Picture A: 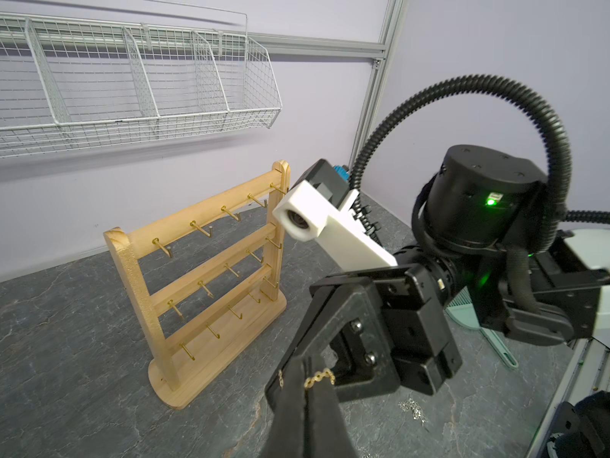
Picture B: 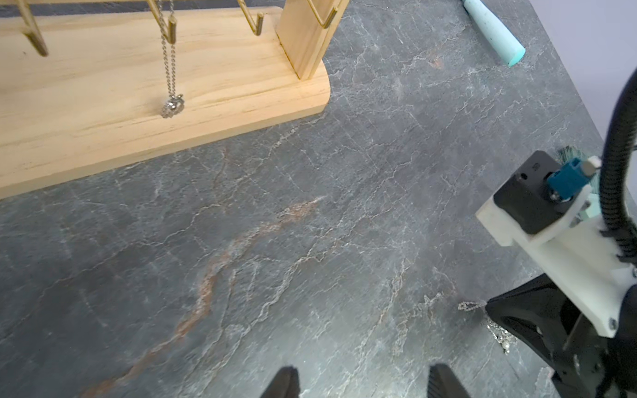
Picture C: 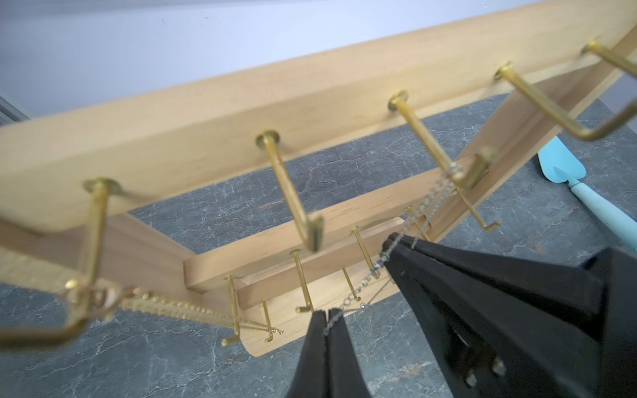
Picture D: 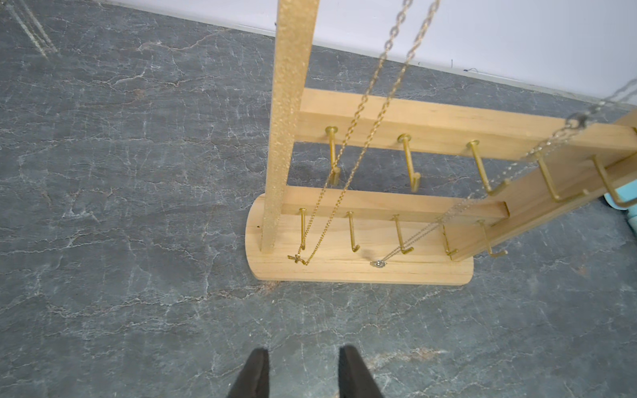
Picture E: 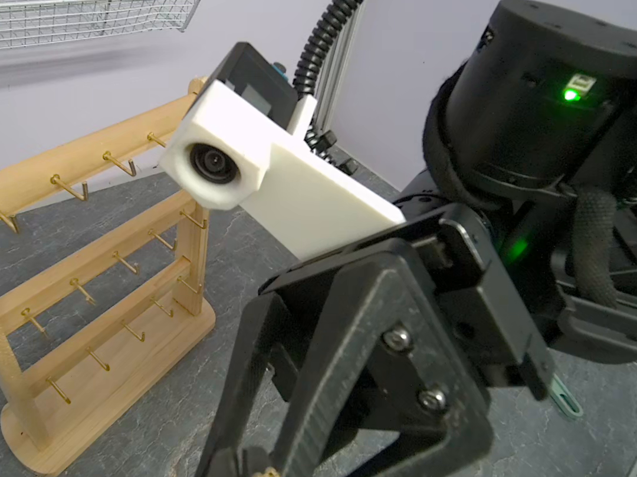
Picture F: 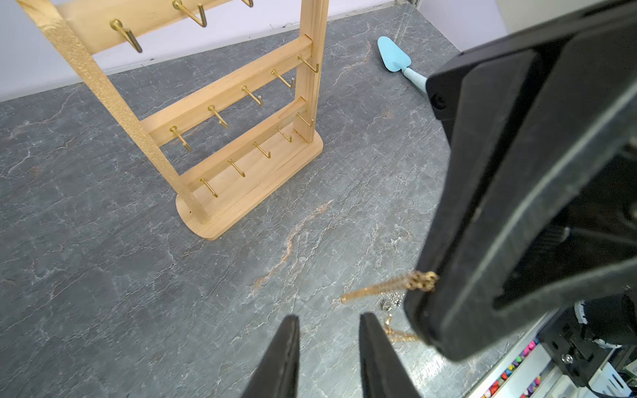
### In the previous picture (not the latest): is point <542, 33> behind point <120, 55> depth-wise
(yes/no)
no

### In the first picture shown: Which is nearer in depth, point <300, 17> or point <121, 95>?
point <121, 95>

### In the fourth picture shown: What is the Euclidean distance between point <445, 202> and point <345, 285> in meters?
0.123 meters

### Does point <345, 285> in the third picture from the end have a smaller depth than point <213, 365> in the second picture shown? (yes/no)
no

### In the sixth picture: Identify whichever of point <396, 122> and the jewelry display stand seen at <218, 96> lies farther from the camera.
point <396, 122>

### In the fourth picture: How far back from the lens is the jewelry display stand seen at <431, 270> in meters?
0.301 meters

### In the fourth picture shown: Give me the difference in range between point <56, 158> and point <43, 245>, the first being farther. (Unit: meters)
0.039 meters

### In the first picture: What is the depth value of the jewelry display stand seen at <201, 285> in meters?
0.331 meters

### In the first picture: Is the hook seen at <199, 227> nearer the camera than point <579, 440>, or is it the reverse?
the hook seen at <199, 227>

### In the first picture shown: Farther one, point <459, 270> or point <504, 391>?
point <504, 391>

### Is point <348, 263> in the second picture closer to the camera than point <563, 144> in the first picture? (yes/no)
no

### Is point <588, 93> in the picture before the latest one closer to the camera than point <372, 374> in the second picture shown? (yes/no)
yes

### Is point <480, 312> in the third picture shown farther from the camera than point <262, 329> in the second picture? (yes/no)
no

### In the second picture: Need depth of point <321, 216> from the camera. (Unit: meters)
0.233 meters

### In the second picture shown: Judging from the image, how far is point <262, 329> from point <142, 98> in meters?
0.149 meters

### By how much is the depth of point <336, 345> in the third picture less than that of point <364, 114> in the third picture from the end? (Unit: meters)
0.065 meters

